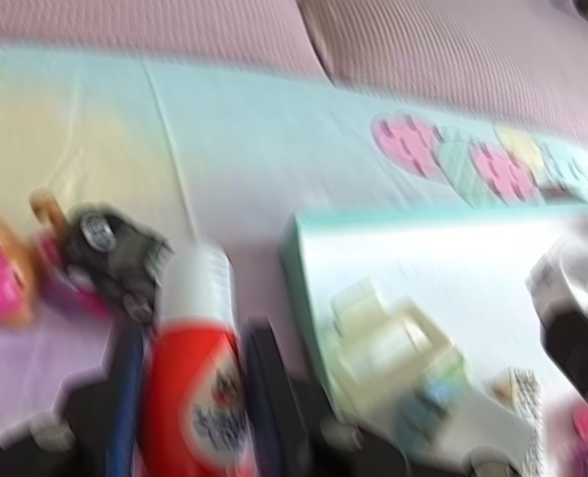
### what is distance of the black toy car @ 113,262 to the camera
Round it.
19 cm.

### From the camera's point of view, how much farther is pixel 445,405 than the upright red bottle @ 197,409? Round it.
10 cm.

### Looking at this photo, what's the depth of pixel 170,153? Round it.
28 cm.

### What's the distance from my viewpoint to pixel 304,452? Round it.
8 cm.

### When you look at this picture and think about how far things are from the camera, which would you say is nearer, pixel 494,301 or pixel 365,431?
Pixel 365,431.

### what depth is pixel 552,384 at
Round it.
26 cm.

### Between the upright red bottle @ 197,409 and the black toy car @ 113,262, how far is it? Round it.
11 cm.

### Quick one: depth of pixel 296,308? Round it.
24 cm.

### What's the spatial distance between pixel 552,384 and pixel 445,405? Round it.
11 cm.

